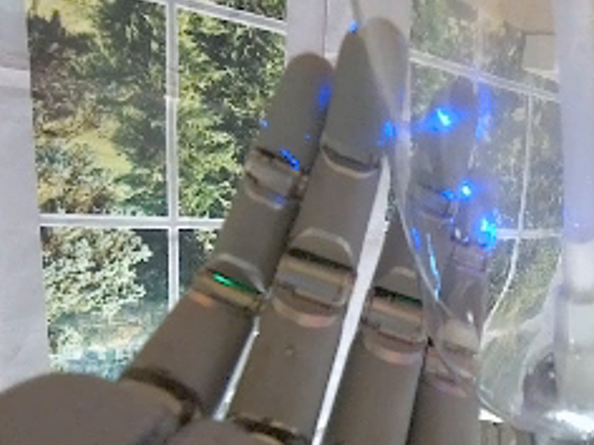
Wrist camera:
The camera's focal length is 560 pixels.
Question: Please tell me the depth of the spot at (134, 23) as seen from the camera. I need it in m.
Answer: Somewhere near 0.605 m.

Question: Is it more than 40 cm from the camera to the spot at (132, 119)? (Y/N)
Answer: Y

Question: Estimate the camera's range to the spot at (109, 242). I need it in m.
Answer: Around 0.626 m.

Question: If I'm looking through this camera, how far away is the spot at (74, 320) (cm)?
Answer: Approximately 62.3 cm.

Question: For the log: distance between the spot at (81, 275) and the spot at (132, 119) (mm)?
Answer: The distance is about 149 mm.

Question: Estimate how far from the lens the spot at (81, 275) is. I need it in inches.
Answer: I'd estimate 24.4 in.

